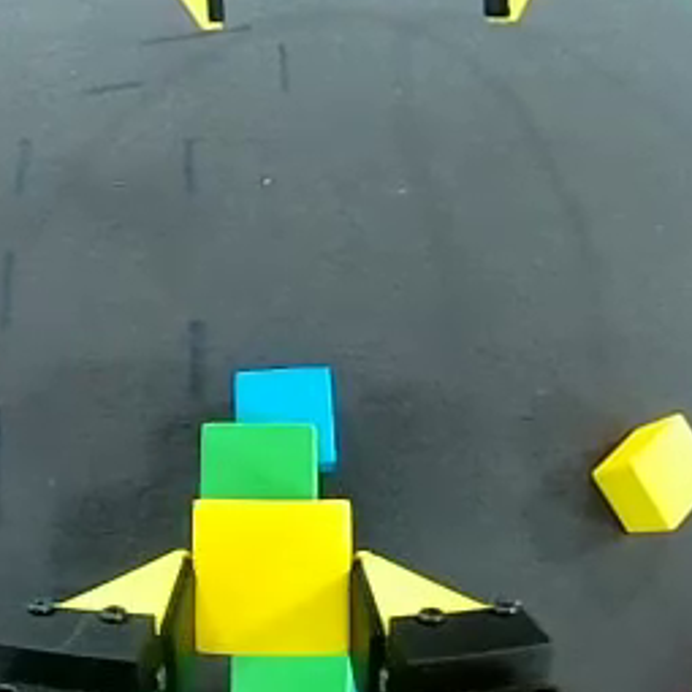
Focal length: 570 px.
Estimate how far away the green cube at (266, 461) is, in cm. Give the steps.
Physical size ≈ 2.8 cm
Opposite edges: (202, 461), (316, 461)
Size in the image = 316 - 202 = 114 px
Distance = focal length × physical size / size in the image = 570 × 2.8 / 114 = 14.0 cm
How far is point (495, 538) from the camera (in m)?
0.18
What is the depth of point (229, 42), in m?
0.27
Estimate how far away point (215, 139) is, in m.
0.25
